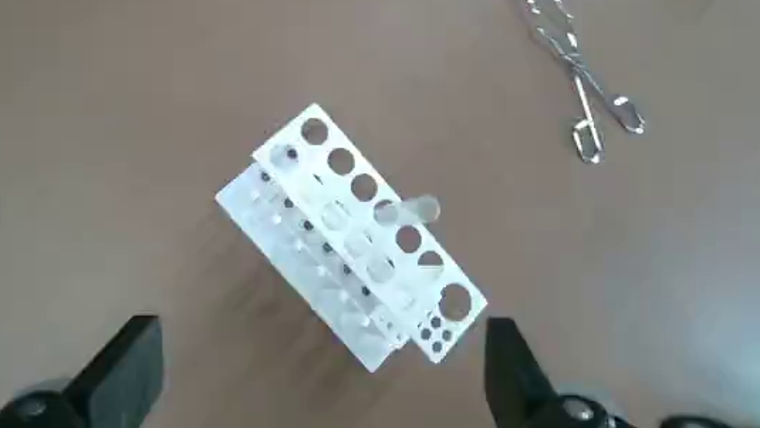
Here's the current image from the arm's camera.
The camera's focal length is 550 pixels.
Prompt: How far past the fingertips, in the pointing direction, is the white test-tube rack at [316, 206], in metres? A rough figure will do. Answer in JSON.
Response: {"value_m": 0.27}

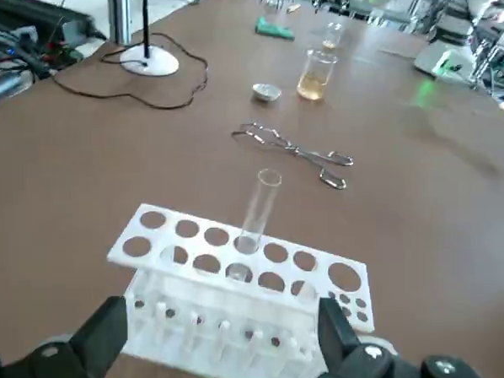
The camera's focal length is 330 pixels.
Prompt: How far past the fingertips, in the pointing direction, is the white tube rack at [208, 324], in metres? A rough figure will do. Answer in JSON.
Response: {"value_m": 0.14}

